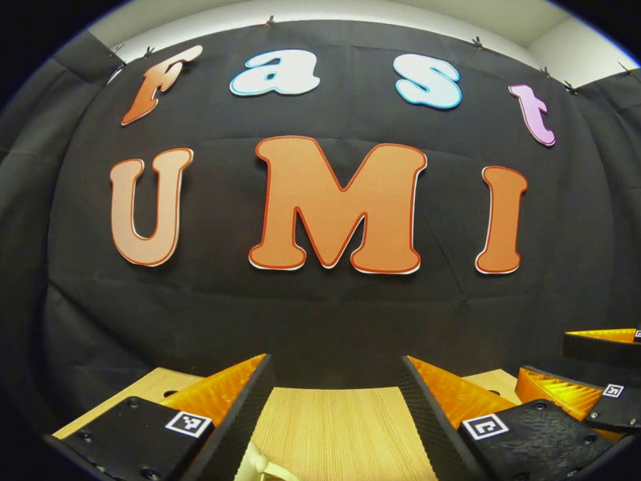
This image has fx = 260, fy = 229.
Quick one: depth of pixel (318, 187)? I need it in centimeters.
It's 49 centimeters away.
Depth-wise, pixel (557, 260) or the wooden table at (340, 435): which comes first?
The wooden table at (340, 435) is in front.
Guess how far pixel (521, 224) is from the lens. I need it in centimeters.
Estimated at 50 centimeters.
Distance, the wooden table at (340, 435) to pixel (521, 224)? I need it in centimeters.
roughly 74 centimeters
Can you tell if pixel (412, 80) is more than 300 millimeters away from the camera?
Yes.
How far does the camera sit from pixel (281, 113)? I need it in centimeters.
Roughly 50 centimeters.
